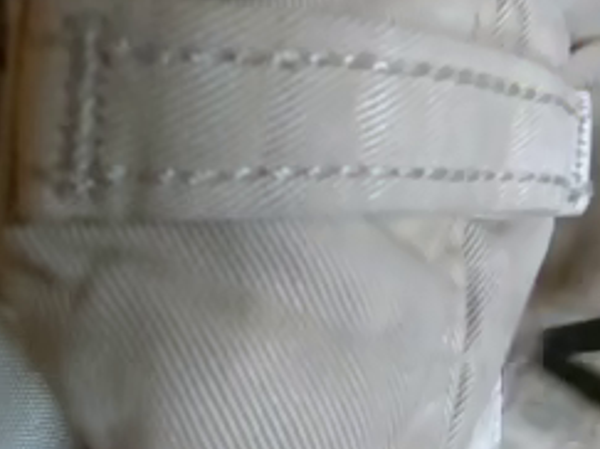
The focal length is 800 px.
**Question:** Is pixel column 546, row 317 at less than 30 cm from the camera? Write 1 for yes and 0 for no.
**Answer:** 0

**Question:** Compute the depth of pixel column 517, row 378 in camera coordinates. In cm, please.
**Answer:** roughly 37.8 cm

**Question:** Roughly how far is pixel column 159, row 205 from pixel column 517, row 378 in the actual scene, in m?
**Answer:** roughly 0.338 m

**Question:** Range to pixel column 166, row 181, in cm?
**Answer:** roughly 6.9 cm

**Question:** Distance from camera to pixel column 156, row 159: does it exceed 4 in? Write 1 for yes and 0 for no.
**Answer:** 0

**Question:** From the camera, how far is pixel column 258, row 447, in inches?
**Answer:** roughly 2.5 in

